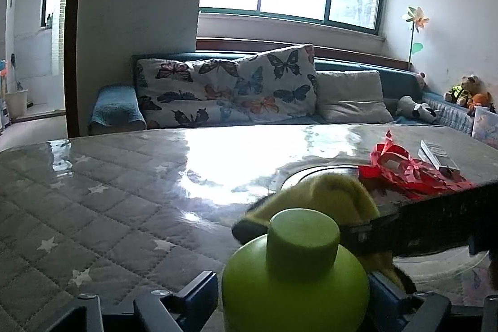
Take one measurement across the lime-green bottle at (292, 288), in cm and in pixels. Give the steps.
Physical size ≈ 5.6 cm
Opposite edges: (221, 288), (368, 288)
Size in pixels = 368 - 221 = 147 px
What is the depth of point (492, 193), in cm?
15.1
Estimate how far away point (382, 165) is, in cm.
53.2
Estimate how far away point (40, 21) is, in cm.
272.0
